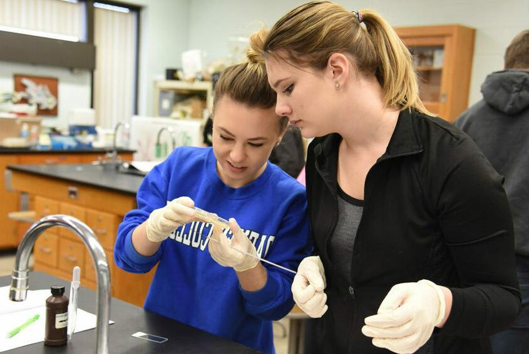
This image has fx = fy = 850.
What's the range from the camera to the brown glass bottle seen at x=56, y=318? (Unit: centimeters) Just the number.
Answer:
142.7
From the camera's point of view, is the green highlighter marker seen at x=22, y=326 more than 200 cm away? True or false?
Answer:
false
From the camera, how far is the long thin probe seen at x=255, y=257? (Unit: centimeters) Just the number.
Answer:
151.7
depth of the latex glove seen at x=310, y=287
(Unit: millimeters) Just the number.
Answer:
1474
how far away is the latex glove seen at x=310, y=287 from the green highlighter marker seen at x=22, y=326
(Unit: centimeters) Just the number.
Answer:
51.3
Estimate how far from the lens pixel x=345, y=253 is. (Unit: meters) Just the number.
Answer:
1.488
